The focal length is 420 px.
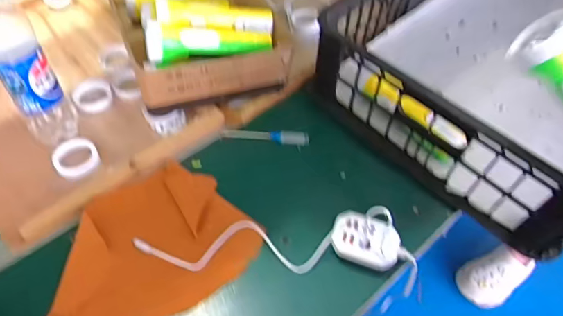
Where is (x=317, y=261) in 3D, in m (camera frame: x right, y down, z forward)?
(0.041, 0.119, 0.478)

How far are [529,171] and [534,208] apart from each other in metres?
0.054

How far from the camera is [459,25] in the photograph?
29.59 inches

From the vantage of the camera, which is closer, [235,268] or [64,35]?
[235,268]

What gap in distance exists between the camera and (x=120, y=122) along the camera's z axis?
1.989ft

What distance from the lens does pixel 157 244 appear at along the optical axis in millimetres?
482

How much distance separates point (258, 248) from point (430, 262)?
0.991 m

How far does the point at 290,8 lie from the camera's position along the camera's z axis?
775mm

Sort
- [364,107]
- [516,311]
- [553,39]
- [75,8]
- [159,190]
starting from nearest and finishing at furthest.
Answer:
[553,39]
[159,190]
[364,107]
[75,8]
[516,311]

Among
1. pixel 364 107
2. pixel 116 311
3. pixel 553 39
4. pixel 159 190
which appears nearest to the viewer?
pixel 553 39

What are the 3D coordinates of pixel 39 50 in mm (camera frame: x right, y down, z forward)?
(-284, -126, 489)

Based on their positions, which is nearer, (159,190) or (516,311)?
(159,190)

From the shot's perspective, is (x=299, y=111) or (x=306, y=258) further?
(x=299, y=111)

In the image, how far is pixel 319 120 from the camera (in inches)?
25.93

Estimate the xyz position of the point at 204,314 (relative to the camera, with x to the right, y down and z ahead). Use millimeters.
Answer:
(-81, 166, 443)

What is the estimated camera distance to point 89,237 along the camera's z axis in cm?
47.1

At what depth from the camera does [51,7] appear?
76.3 cm

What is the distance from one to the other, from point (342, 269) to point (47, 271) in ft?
1.090

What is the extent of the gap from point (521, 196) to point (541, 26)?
0.191m

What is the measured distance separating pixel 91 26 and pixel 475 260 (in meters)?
1.207

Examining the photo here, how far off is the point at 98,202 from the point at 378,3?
489mm

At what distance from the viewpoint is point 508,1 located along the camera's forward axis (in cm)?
82.6

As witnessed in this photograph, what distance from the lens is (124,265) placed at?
46.6cm
